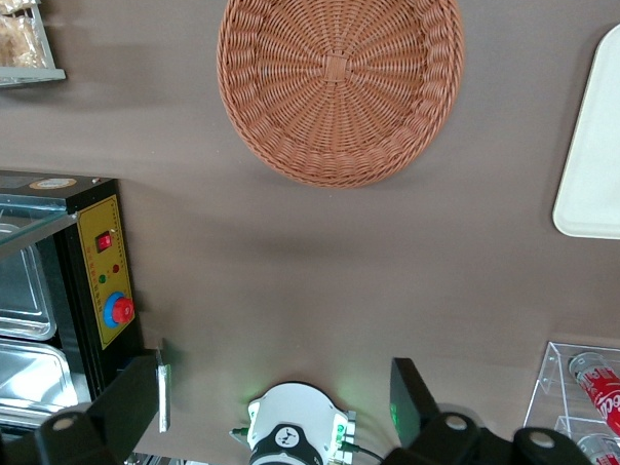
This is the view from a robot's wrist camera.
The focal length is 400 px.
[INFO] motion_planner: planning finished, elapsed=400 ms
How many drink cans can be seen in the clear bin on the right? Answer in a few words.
Two cans

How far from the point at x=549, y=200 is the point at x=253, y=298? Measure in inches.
approx. 18.5 inches

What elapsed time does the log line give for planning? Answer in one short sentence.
The log line gives an elapsed time of 400 ms.

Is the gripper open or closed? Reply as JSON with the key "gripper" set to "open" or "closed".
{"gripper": "open"}

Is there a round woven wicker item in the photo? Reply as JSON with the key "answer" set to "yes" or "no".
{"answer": "yes"}

